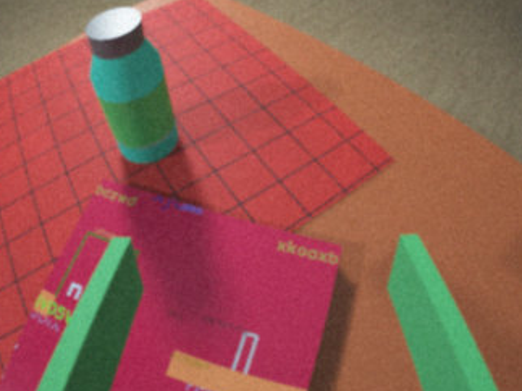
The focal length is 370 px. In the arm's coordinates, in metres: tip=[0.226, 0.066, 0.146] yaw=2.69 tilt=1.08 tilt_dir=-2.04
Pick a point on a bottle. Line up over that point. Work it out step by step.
Bottle: at (131, 86)
Spot straight below the gripper: (262, 318)
Offset right in the image ≈ -0.068 m
Offset up in the image ≈ 0.101 m
Image right, in the arm's axes = (cos(yaw), sin(yaw)) = (cos(2.69), sin(2.69)) = (-0.900, 0.436)
Image up, in the arm's axes = (-sin(yaw), cos(yaw)) = (-0.436, -0.900)
Move = offset right × image right + offset up × image up = -0.068 × (-0.900, 0.436) + 0.101 × (-0.436, -0.900) = (0.017, -0.121) m
New position = tip + move = (0.226, 0.066) + (0.017, -0.121) = (0.243, -0.055) m
Distance to move = √(0.017² + (-0.121)²) = 0.122 m
Already lined up (within 0.02 m)? 0.122 ≥ 0.02, so no
